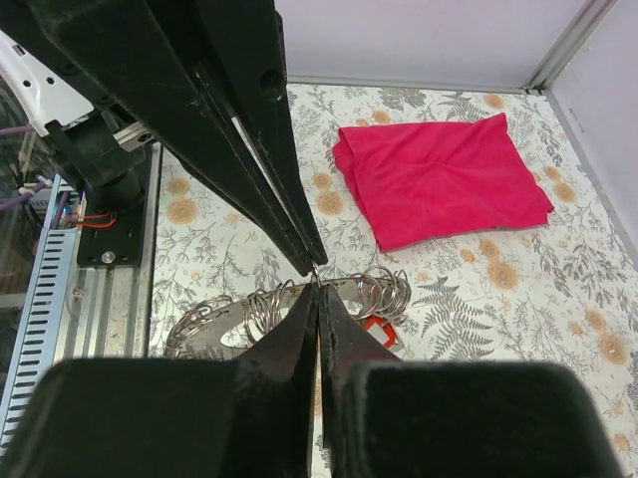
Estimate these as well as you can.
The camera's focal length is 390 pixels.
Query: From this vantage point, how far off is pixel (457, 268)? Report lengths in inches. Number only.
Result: 21.4
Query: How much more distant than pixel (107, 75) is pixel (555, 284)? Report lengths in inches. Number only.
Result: 18.4
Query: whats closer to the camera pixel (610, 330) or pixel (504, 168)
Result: pixel (610, 330)
